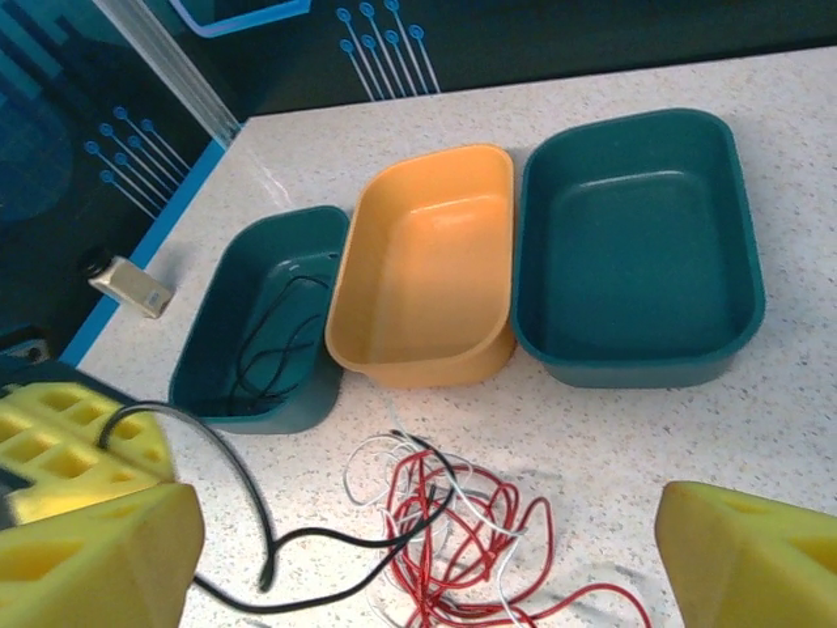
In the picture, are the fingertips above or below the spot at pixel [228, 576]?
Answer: above
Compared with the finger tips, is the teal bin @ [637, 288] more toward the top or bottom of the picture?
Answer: top
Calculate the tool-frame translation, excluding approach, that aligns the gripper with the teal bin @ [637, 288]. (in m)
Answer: right 0.177 m and down 0.093 m
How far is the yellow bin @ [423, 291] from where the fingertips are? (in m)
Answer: roughly 0.425 m
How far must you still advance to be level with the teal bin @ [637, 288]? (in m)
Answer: roughly 0.325 m
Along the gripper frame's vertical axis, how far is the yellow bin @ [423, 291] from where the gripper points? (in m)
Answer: down 0.129 m
